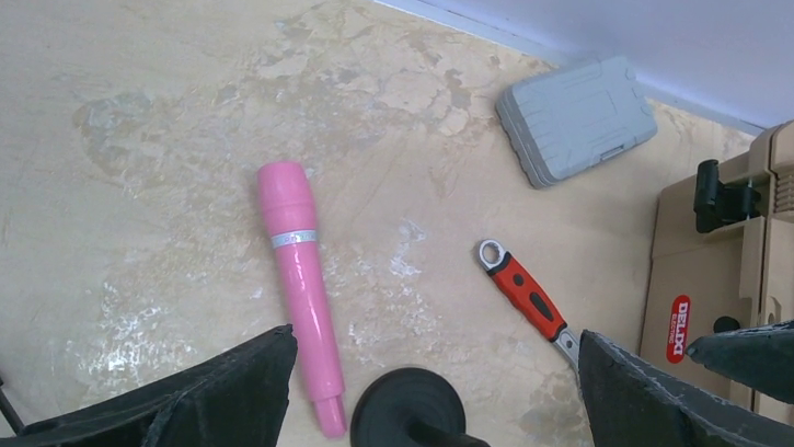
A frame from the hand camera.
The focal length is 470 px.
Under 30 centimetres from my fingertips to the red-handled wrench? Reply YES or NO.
NO
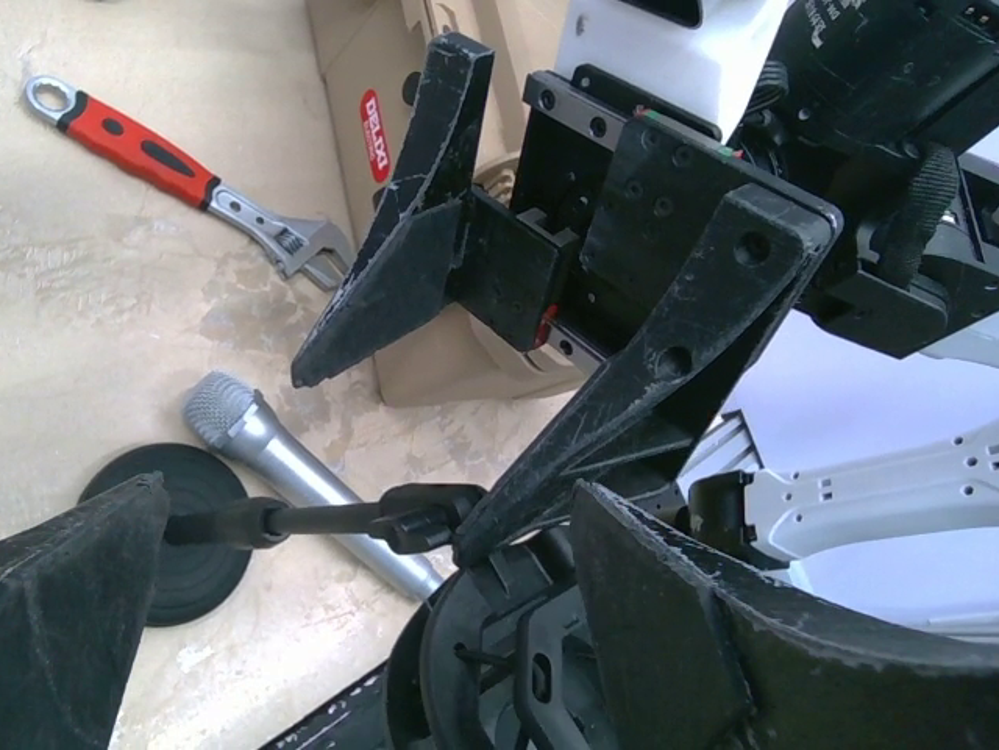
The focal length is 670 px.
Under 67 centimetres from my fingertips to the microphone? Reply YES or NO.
YES
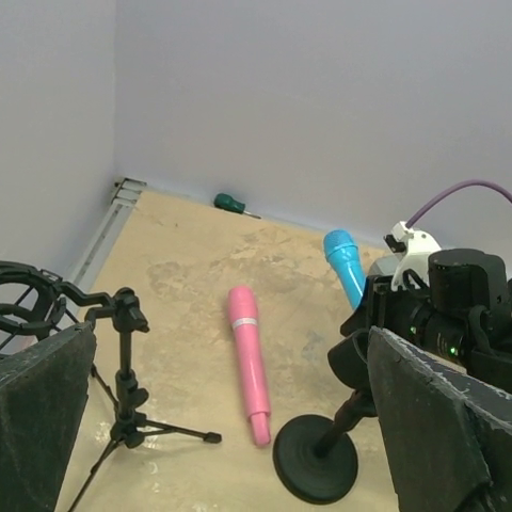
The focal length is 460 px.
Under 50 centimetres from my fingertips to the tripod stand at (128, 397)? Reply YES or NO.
YES
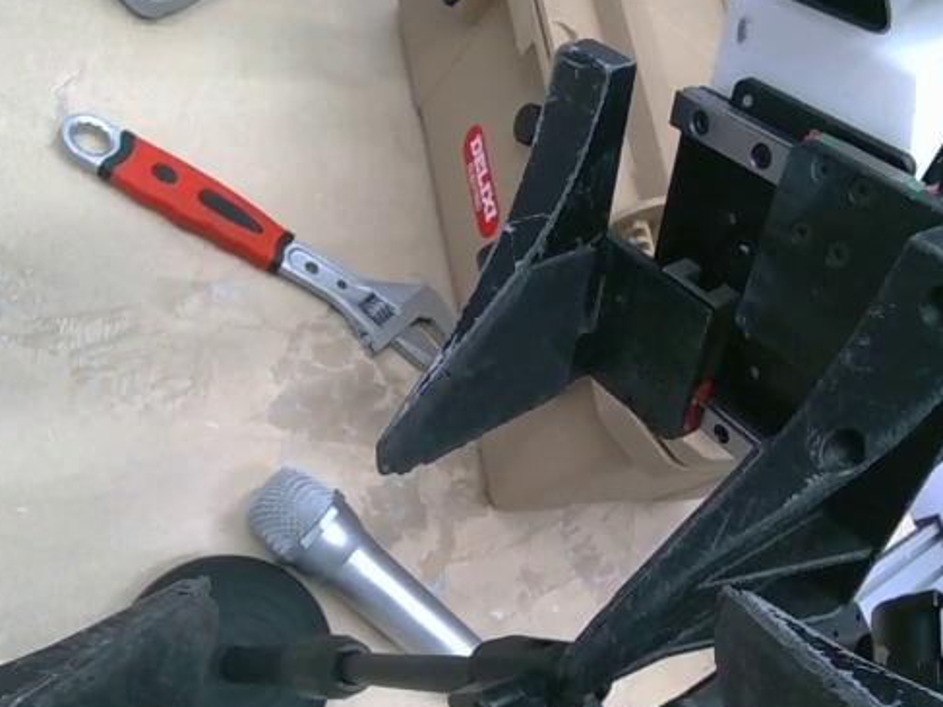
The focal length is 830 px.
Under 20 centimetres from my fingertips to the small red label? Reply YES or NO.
NO
